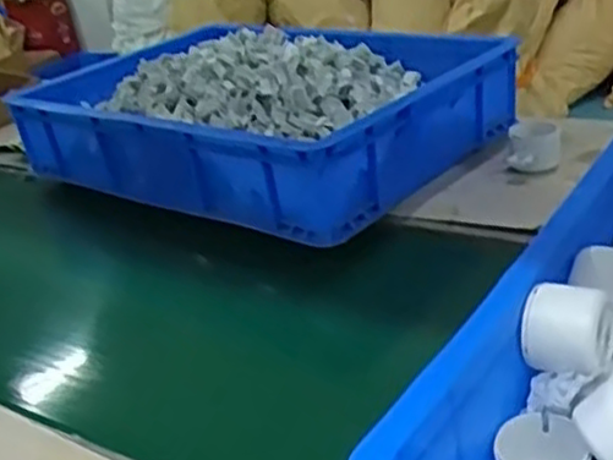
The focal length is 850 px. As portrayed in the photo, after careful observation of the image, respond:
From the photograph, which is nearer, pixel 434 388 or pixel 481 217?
pixel 434 388

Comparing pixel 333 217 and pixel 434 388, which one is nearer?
pixel 434 388

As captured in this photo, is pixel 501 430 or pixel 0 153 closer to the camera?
pixel 501 430

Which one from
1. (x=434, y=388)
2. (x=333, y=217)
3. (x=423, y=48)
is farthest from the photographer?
(x=423, y=48)

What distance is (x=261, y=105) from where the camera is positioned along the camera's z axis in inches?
40.52

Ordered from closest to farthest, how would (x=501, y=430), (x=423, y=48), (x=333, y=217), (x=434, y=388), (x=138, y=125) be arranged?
(x=434, y=388), (x=501, y=430), (x=333, y=217), (x=138, y=125), (x=423, y=48)

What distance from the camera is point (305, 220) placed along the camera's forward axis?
2.889 ft

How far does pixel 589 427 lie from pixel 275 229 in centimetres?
46.3

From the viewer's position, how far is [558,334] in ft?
1.772

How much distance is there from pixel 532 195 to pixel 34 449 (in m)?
0.576

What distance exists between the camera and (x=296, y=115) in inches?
40.46

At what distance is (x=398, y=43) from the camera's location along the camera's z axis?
1.197m

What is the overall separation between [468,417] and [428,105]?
1.649 feet

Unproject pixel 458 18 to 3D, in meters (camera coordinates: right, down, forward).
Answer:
(0.501, -0.697, 2.797)

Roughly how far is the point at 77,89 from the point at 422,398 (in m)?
0.820

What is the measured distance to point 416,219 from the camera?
914mm

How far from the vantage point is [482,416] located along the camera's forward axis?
529 millimetres

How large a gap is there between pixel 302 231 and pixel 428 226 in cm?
13.4

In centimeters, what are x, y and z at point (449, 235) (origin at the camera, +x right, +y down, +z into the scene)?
(14.9, 0.6, 88.1)

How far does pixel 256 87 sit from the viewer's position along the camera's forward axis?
1038 mm

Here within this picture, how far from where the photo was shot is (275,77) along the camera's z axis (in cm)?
104.7

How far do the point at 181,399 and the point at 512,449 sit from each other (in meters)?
0.802

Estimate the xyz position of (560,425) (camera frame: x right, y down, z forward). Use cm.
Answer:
(16.9, 13.0, 56.1)
